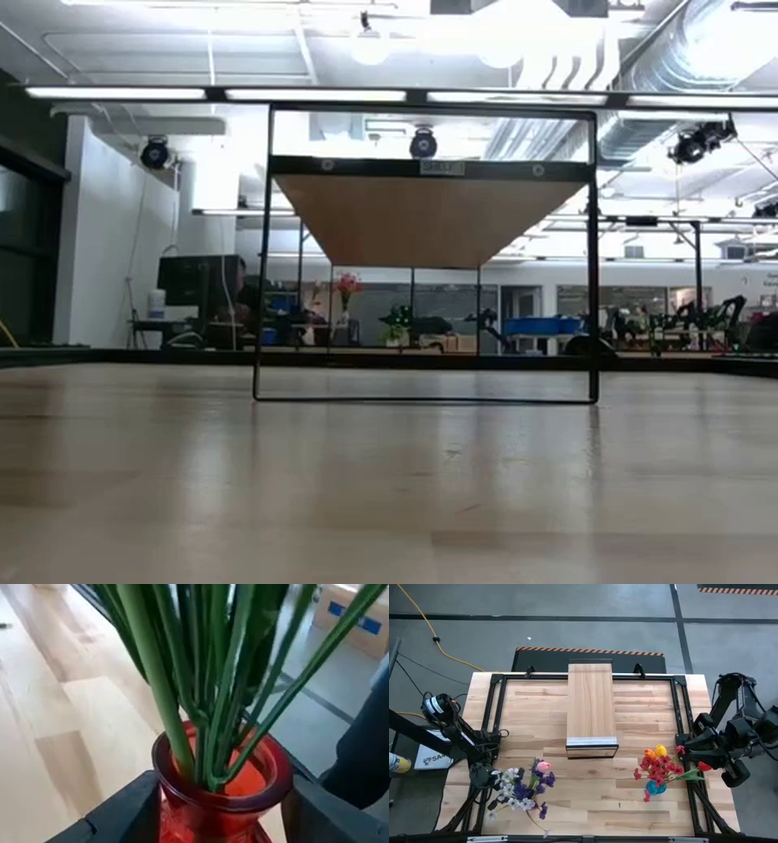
Input: How far apart sideways are the gripper tips and the red ribbed vase seen at (217, 829), and in what direction, in m?
Output: left 0.004 m
Input: Tell me how far into the scene the red ribbed vase seen at (217, 829) sits, measured from the camera. Give it in m.
Output: 0.095 m
